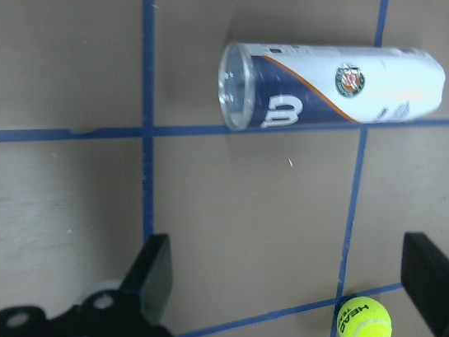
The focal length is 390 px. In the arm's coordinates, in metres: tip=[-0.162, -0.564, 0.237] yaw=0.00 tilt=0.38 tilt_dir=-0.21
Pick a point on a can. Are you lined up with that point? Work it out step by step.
Can: at (272, 85)
Going straight down, the gripper lands at: (187, 128)
Offset right in the picture ≈ 0.057 m
Offset up in the picture ≈ 0.045 m
Picture right, in the arm's axes = (cos(yaw), sin(yaw)) = (cos(0.00), sin(0.00)) = (1.000, 0.000)
Picture up, in the arm's axes = (-sin(yaw), cos(yaw)) = (0.000, 1.000)
Move = offset right × picture right + offset up × picture up = 0.057 × (1.000, 0.000) + 0.045 × (0.000, 1.000) = (0.057, 0.045) m
Goal = tip + move = (-0.162, -0.564) + (0.057, 0.045) = (-0.105, -0.519) m
Length of the move = √(0.057² + 0.045²) = 0.073 m
Lined up (within 0.02 m)? 0.073 ≥ 0.02, so no
